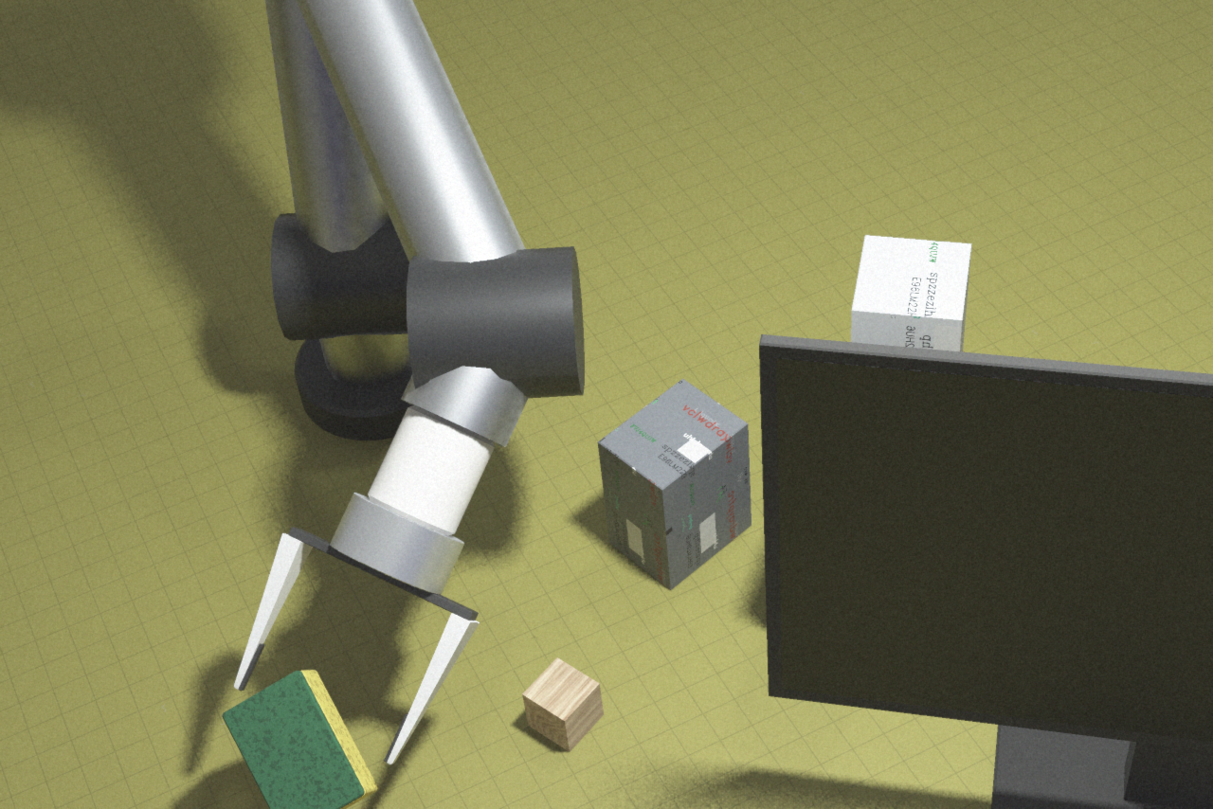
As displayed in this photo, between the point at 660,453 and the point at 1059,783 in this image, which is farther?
the point at 660,453

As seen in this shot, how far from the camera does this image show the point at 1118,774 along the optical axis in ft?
4.121

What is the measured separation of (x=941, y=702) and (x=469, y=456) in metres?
0.332

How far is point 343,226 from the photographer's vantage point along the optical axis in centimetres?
142.3

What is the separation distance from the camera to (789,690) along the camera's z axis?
1.212 metres

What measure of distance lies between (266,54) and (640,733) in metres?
0.882

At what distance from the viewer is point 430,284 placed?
1.220 meters

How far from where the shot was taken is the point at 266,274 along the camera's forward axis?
1670 millimetres

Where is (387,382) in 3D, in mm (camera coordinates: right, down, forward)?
(-172, -17, 1514)

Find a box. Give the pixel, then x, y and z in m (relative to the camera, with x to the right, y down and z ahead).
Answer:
(677, 482), at (0.049, 0.054, 1.327)

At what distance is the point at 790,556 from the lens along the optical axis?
1.114 meters

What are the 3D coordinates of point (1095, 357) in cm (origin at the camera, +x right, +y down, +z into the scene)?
(38.7, -3.7, 152.7)

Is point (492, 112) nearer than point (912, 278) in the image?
No

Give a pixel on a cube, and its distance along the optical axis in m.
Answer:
[563, 704], 1.294 m

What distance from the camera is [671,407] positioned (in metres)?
1.370

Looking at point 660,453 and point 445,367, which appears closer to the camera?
point 445,367

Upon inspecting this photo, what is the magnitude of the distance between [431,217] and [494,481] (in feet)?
0.989

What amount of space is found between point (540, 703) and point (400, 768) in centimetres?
10.8

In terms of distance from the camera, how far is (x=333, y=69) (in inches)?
51.11
